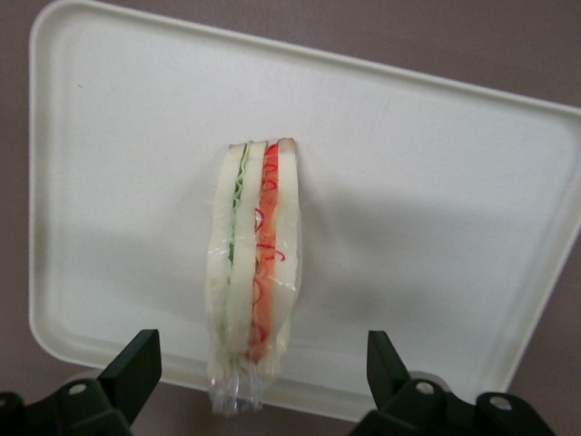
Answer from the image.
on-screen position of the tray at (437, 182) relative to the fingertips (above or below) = Above
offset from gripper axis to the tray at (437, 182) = Right: 4.4 in; up: 2.6 in
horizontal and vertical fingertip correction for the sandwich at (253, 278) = Left: 0.3 in; up: 0.9 in
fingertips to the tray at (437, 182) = 6.1 in
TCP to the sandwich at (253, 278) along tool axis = 0.5 in
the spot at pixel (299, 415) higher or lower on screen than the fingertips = Lower
